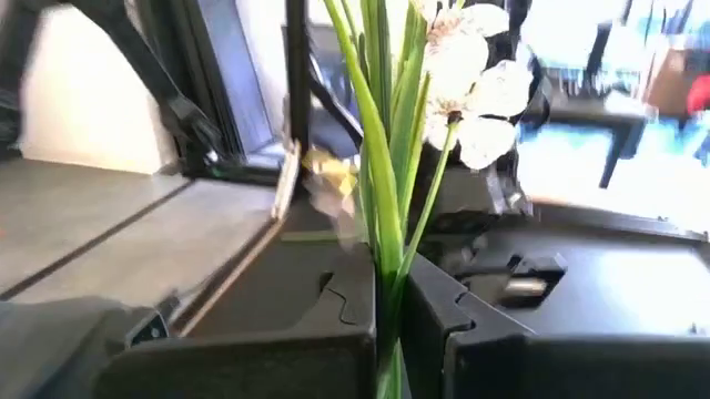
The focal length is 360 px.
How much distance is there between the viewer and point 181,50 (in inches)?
100.10

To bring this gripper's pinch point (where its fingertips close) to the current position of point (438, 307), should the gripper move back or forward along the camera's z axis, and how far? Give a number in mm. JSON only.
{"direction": "back", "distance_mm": 40}

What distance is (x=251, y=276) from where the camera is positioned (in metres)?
0.496

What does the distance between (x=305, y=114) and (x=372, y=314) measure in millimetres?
636

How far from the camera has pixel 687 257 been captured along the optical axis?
1.900 ft

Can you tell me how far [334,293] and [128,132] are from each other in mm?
3048

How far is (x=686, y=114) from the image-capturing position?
1.893 m

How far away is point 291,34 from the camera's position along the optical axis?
2.007 feet

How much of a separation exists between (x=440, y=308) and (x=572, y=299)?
1.634 feet

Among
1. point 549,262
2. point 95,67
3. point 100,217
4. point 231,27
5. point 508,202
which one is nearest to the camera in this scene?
point 508,202

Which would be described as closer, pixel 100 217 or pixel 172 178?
pixel 100 217

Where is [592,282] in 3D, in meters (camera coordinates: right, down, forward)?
(0.327, 0.117, 0.513)

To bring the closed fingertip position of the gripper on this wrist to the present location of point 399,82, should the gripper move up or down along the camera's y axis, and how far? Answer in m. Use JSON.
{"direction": "up", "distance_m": 0.051}

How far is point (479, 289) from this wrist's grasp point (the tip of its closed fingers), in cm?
17.0

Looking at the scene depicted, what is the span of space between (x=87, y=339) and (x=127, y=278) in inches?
58.18

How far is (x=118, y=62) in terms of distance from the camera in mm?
2341

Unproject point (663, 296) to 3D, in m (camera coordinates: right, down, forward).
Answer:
(0.412, 0.132, 0.492)

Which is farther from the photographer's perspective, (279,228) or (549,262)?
(279,228)

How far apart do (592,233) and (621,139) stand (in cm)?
45.4

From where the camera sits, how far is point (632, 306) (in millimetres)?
471

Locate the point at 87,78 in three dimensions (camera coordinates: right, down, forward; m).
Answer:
(-1.863, -0.822, 2.413)

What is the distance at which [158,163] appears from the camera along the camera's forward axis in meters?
2.668

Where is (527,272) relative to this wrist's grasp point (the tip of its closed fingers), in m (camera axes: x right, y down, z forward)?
(0.113, 0.036, 0.163)

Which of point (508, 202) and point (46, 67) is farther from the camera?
point (46, 67)

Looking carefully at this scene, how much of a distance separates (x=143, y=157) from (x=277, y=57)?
1316mm

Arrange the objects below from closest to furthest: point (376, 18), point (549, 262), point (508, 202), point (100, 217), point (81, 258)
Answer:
point (376, 18), point (508, 202), point (549, 262), point (81, 258), point (100, 217)

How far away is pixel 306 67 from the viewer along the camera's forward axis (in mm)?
630
